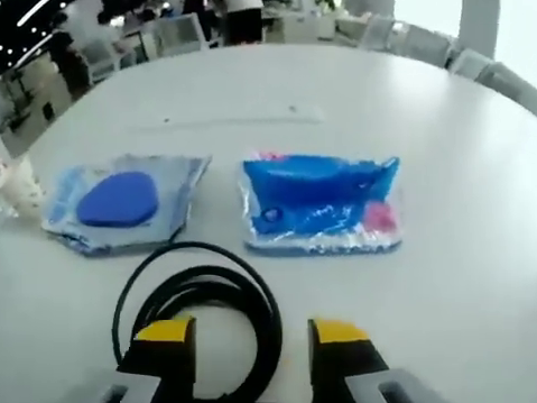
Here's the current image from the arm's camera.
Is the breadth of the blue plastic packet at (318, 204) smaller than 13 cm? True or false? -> true
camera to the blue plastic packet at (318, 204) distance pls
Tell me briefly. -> The blue plastic packet at (318, 204) appears at a camera distance of 18.9 cm.
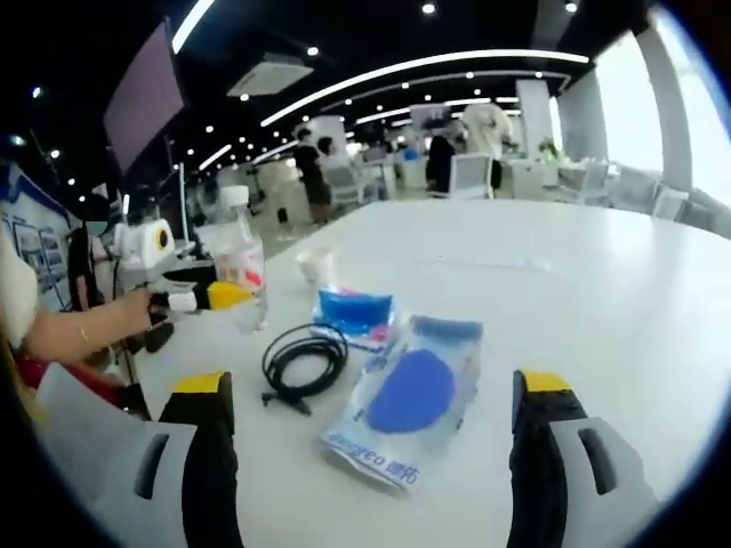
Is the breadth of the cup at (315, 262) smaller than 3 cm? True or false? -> false
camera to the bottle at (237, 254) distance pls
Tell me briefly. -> The bottle at (237, 254) appears at a camera distance of 22.7 cm.
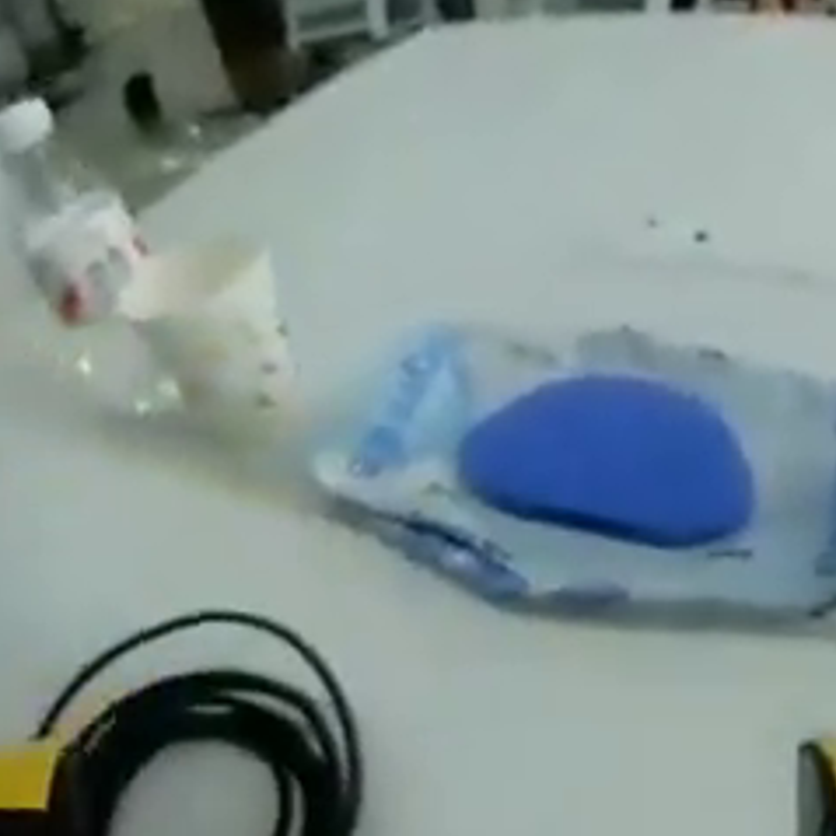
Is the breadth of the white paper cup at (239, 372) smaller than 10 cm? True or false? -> true
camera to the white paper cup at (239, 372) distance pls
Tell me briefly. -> The white paper cup at (239, 372) appears at a camera distance of 31.6 cm.
